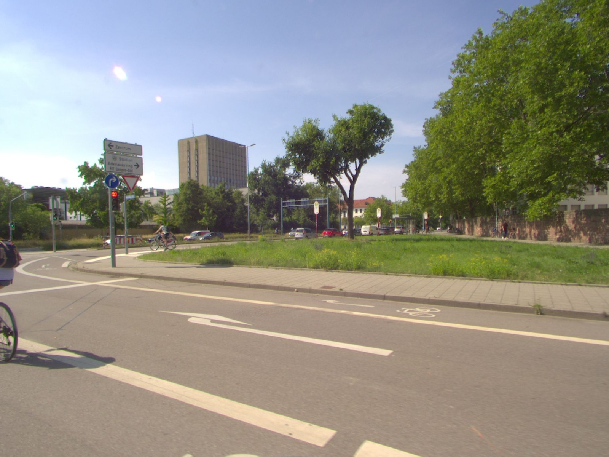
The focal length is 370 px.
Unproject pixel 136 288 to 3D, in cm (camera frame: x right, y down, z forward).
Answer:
(-485, 165, 1061)

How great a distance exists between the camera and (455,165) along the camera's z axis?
38602 mm

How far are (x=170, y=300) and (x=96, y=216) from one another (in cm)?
5273

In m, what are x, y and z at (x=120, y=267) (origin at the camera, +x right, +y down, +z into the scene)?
(-7.74, 1.56, 15.49)

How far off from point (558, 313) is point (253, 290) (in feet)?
22.6

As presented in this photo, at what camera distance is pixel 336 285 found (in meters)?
10.2

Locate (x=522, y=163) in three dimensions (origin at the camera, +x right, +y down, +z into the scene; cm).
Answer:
(1415, -408, 2483)

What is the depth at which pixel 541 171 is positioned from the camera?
24.3 meters

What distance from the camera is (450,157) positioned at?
122ft

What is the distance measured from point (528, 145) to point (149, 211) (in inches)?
2194

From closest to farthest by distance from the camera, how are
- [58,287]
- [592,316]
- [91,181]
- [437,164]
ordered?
[592,316], [58,287], [437,164], [91,181]

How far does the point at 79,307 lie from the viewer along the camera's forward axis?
7780mm

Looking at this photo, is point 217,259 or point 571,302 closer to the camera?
point 571,302

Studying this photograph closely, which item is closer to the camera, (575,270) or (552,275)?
(552,275)

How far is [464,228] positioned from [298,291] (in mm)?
50146

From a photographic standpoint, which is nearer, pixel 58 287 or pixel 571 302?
pixel 571 302

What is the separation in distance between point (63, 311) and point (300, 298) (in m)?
4.97

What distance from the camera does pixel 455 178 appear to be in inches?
1514

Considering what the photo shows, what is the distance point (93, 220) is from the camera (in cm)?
5428

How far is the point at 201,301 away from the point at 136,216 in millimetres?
46364

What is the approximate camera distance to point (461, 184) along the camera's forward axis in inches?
1541

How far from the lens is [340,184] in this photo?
100 feet

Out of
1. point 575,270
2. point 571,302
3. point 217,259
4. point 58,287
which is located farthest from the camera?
point 217,259
